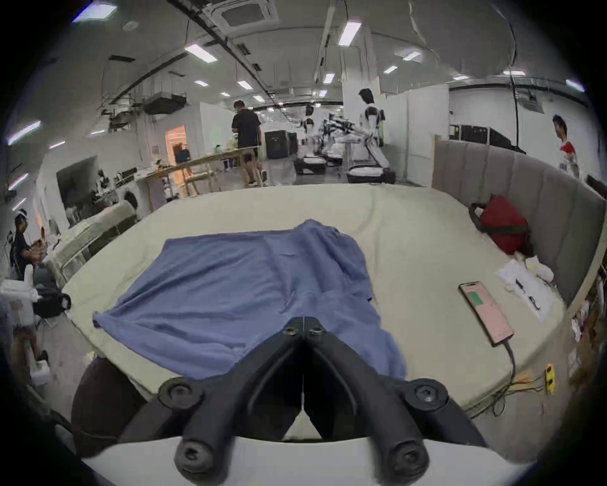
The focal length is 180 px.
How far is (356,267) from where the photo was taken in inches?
14.38

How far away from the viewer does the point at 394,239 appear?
0.474 metres

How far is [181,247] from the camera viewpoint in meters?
0.487

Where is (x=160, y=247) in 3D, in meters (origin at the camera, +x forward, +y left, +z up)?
(0.525, 0.527, -0.016)

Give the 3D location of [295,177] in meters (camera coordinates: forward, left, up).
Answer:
(3.797, 0.179, 1.458)

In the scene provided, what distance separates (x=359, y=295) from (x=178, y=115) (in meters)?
8.328

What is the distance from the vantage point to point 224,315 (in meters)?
0.287

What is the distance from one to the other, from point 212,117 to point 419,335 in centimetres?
841.2

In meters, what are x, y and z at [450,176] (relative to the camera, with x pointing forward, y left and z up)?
(0.758, -0.848, 0.385)

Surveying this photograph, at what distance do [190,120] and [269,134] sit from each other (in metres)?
3.514

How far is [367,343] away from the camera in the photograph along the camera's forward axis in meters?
0.198

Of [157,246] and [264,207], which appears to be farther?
[264,207]

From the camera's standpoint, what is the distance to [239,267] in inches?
15.93

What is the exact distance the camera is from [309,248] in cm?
42.0

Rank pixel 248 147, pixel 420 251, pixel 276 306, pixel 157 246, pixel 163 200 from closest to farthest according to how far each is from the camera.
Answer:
pixel 276 306 < pixel 420 251 < pixel 157 246 < pixel 248 147 < pixel 163 200

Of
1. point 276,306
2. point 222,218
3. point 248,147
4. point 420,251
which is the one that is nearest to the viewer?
point 276,306

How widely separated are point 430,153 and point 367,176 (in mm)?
1188

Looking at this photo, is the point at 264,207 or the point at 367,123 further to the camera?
the point at 367,123

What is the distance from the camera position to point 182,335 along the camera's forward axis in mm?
243

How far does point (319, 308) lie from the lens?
284 mm

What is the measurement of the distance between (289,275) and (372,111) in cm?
247.4

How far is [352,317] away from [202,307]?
27.6cm

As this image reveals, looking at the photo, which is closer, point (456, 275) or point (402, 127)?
point (456, 275)
